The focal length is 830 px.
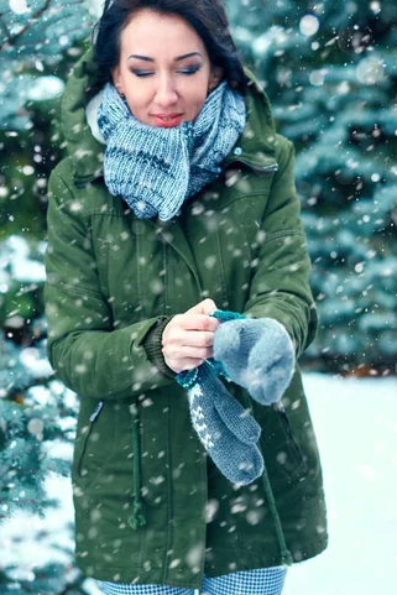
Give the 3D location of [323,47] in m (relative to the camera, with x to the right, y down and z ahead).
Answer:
(0.88, -1.75, 5.84)

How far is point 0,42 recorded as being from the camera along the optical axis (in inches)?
107

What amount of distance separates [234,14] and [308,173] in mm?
1216

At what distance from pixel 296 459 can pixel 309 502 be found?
124mm

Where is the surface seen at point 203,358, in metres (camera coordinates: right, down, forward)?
(0.01, 0.12, 1.62)

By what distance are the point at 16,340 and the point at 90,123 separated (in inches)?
52.4

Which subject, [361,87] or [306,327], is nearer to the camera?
[306,327]

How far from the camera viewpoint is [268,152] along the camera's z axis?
1.95 m

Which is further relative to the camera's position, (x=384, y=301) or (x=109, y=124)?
(x=384, y=301)

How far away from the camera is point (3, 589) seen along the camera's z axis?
9.48ft

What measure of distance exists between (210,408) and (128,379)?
18 centimetres

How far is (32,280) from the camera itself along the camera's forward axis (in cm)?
285

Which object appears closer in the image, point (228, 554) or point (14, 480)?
point (228, 554)

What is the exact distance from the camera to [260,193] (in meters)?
1.93

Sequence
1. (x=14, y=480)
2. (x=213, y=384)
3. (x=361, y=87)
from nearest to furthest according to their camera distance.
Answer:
(x=213, y=384)
(x=14, y=480)
(x=361, y=87)

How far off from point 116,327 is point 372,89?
4.25 m

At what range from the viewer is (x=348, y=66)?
18.8 ft

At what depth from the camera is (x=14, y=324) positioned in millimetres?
2935

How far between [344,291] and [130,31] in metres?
4.12

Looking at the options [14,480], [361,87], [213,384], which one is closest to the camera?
[213,384]

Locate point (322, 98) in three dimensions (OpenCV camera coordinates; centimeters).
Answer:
(85, -137, 575)

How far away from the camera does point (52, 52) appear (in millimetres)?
2782

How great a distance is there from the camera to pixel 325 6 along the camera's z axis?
18.8ft
